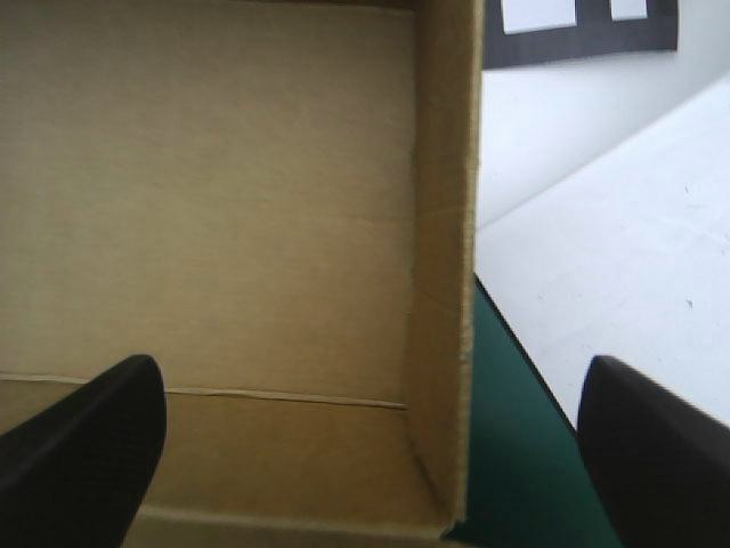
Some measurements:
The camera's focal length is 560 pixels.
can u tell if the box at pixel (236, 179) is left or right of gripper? left
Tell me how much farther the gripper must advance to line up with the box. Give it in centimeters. approx. 15.1 cm
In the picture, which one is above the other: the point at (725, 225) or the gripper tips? the point at (725, 225)
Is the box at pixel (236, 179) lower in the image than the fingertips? no
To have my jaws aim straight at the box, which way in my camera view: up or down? up
